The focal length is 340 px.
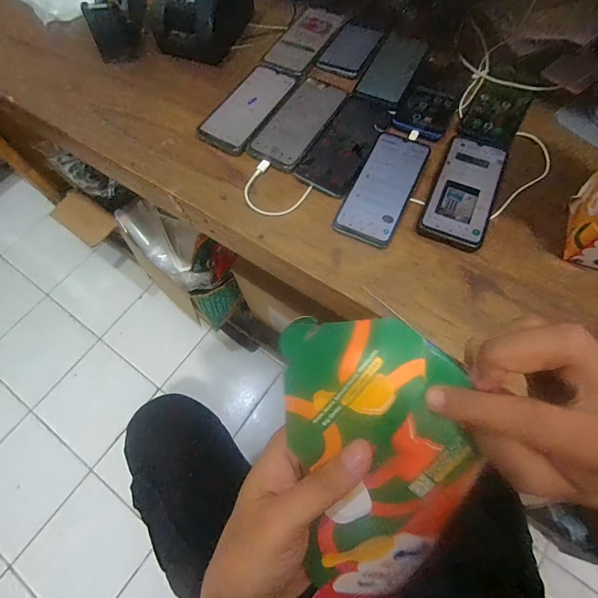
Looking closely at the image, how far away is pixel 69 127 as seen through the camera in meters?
0.51

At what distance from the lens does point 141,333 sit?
119.4cm

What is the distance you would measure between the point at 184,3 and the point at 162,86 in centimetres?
12.5

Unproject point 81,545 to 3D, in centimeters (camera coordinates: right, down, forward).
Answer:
(-67.3, 76.1, 104.3)

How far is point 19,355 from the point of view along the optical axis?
117.8 centimetres

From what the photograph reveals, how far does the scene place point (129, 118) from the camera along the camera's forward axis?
0.52 m

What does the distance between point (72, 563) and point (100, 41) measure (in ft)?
4.39

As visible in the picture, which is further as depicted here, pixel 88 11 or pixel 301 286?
pixel 88 11

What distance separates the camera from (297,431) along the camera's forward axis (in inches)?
7.39

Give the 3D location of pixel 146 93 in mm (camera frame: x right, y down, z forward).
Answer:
(-246, -331, 545)

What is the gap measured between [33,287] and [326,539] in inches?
64.58

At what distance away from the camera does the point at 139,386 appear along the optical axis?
1.13 meters

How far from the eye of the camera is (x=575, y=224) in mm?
377

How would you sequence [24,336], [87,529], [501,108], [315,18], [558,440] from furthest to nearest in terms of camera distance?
[24,336]
[87,529]
[315,18]
[501,108]
[558,440]

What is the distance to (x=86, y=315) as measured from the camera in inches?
47.93

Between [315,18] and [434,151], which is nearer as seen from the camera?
[434,151]

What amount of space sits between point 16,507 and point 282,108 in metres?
1.33

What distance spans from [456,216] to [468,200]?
0.03 m

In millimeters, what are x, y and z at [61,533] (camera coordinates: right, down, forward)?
(-713, 703, 1015)

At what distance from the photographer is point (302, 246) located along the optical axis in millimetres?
426

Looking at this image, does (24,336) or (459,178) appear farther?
(24,336)

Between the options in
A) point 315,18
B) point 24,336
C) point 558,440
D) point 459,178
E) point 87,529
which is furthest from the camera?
point 24,336

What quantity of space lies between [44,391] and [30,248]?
0.61 m
